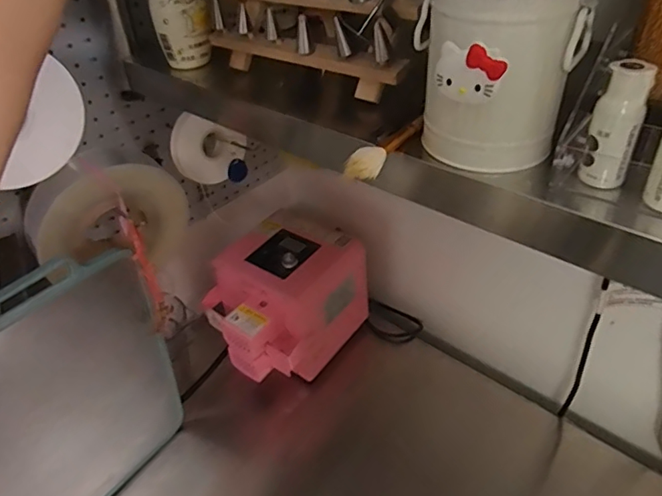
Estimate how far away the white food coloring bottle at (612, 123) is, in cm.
29.7
